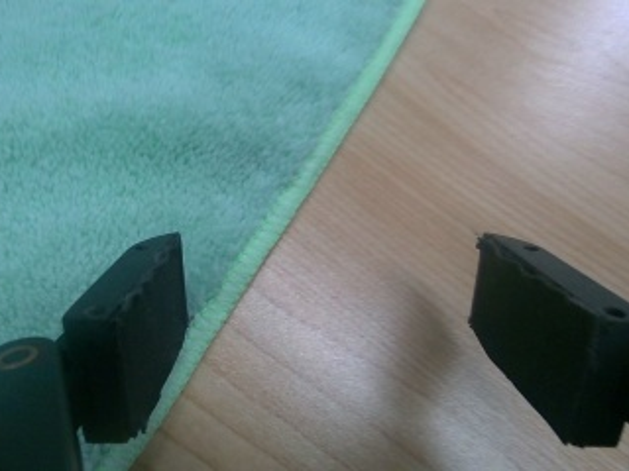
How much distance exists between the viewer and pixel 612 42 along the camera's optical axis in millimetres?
175

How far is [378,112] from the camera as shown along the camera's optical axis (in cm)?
14.2

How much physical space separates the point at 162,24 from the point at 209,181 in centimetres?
6.5

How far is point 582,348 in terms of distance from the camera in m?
0.068

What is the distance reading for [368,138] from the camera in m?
0.137

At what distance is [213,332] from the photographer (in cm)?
10.6

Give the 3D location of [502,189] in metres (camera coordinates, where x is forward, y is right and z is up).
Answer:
(0.137, 0.059, 0.015)

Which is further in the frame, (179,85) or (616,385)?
(179,85)

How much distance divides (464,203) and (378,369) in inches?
2.30

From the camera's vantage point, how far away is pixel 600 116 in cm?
15.7

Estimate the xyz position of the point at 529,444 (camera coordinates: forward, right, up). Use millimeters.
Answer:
(108, 53, -52)

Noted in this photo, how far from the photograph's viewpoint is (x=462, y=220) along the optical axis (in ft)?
0.428

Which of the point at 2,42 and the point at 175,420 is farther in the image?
the point at 2,42

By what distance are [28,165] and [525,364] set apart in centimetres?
13.2

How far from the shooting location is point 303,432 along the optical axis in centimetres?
10.0

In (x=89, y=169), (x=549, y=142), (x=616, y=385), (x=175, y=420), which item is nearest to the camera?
(x=616, y=385)

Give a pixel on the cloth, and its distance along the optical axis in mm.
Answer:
(54, 138), 120 mm

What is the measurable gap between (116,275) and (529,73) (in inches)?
6.23
